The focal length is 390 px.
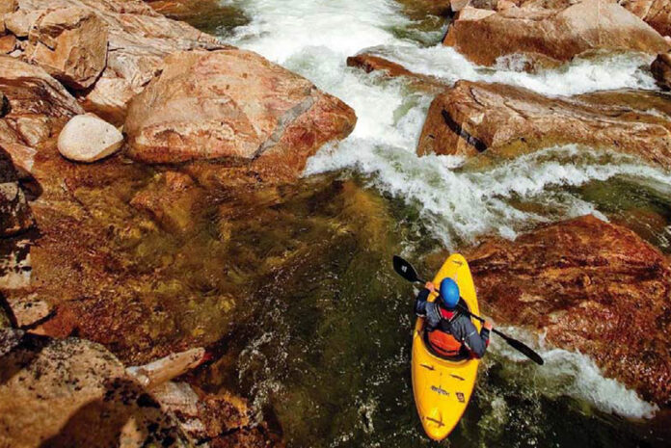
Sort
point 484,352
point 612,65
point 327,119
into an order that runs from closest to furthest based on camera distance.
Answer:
point 484,352, point 327,119, point 612,65

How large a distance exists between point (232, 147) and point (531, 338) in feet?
16.8

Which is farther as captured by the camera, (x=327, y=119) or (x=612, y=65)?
(x=612, y=65)

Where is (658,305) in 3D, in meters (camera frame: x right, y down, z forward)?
(3.60, 0.91, 4.35)

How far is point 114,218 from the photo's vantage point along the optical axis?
17.7 ft

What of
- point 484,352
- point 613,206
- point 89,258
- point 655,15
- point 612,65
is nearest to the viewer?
point 484,352

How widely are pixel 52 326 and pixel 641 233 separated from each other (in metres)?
7.50

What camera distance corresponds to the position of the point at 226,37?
12.2 meters

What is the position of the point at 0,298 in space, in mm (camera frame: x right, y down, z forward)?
(-3331, 738, 3885)

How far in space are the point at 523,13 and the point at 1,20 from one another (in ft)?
38.4

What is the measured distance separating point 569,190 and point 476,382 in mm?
3974

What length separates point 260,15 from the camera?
14.2 metres

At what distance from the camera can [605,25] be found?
32.1ft

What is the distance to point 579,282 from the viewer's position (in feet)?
15.2

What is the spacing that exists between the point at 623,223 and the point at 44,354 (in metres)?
7.12

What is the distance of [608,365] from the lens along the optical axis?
4113 millimetres

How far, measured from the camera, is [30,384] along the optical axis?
2795 mm

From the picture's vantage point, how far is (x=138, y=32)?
904 cm

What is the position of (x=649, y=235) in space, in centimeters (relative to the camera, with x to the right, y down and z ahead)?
(448, 17, 558)

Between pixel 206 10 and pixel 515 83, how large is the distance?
449 inches

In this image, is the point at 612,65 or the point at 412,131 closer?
the point at 412,131

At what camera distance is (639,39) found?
386 inches

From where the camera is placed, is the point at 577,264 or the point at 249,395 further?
the point at 577,264
